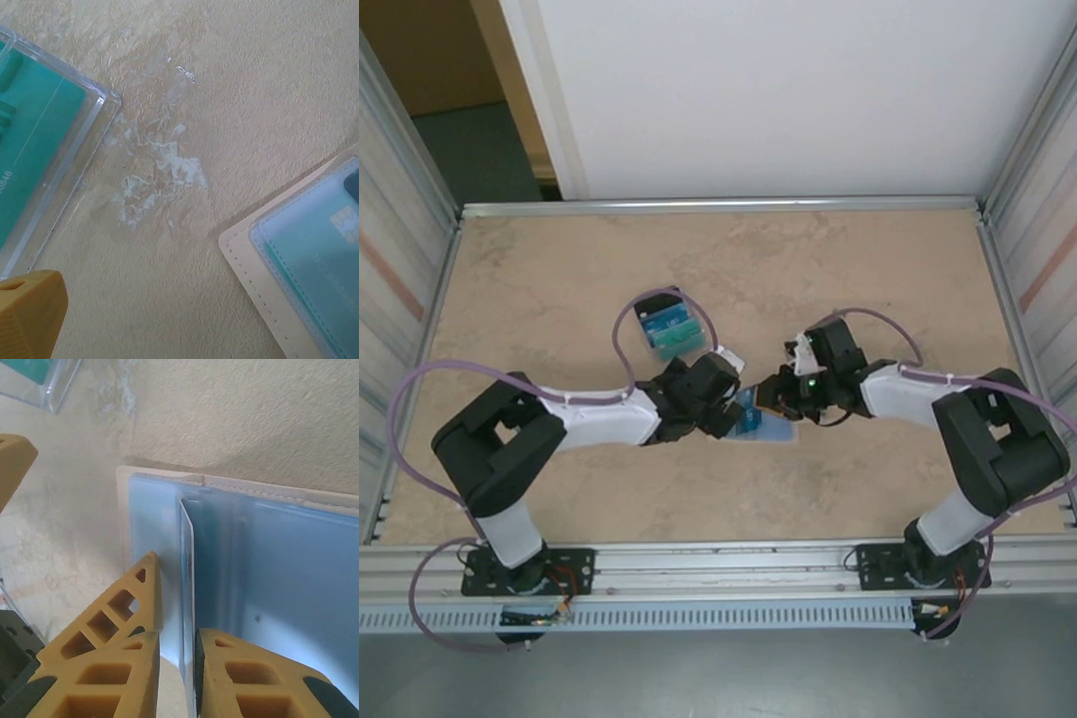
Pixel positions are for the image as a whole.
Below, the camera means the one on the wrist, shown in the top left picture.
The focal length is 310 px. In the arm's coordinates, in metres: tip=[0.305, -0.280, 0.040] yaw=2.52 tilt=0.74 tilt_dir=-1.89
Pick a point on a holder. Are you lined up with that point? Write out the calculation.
Holder: at (240, 256)
Spot straight below the gripper: (231, 273)
Error right in the image ≈ 0.003 m
Error up in the image ≈ 0.006 m
Image right, in the arm's axes = (cos(yaw), sin(yaw)) = (cos(2.52), sin(2.52)) = (-0.813, 0.582)
Image up, in the arm's axes = (-sin(yaw), cos(yaw)) = (-0.582, -0.813)
Move = error right × image right + error up × image up = 0.003 × (-0.813, 0.582) + 0.006 × (-0.582, -0.813) = (-0.006, -0.003) m
Goal = tip + move = (0.305, -0.280) + (-0.006, -0.003) = (0.299, -0.283) m
Distance to move = √((-0.006)² + (-0.003)²) = 0.007 m
Lined up (within 0.02 m)? 0.007 < 0.02, so yes
